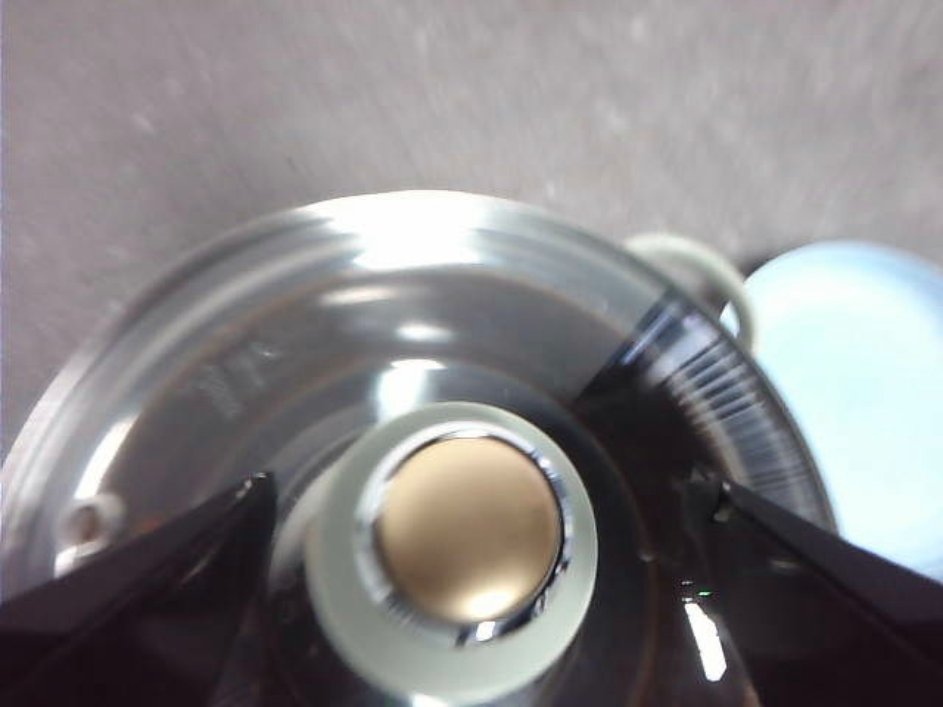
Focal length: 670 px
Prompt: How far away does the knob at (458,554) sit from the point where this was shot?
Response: Roughly 13.4 cm.

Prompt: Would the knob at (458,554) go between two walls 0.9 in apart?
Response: No.

